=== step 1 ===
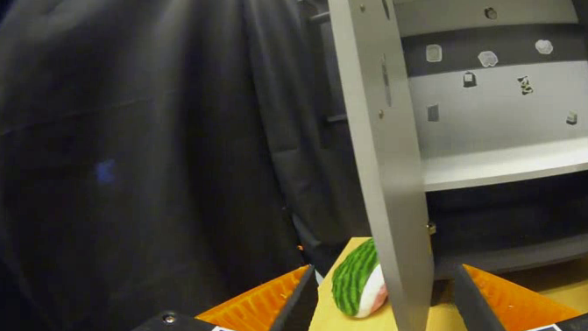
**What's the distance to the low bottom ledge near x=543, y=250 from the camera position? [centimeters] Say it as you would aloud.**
Thirty-five centimetres.

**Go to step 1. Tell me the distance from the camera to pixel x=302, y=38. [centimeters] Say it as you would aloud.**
Seventy-two centimetres.

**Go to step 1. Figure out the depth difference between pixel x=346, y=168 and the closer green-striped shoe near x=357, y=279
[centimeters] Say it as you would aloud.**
Twenty-four centimetres.

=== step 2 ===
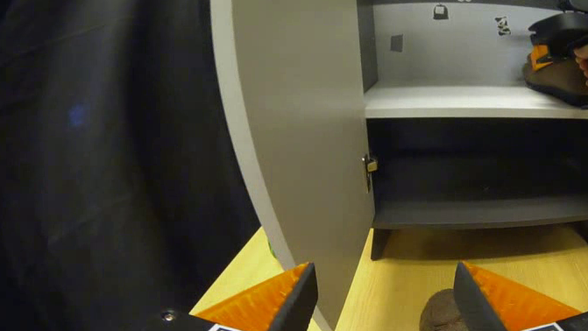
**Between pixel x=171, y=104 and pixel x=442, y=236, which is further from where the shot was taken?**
Pixel x=171, y=104.

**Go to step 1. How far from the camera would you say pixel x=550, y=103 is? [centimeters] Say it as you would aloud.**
Forty-five centimetres.

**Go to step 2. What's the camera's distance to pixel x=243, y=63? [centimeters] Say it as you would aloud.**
Fourteen centimetres.

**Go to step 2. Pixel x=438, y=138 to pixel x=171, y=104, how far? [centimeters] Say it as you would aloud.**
Sixty-four centimetres.

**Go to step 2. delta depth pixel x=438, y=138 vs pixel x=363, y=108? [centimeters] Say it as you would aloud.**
Twenty-three centimetres.

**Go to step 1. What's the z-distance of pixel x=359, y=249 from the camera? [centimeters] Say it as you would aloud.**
Sixty-three centimetres.

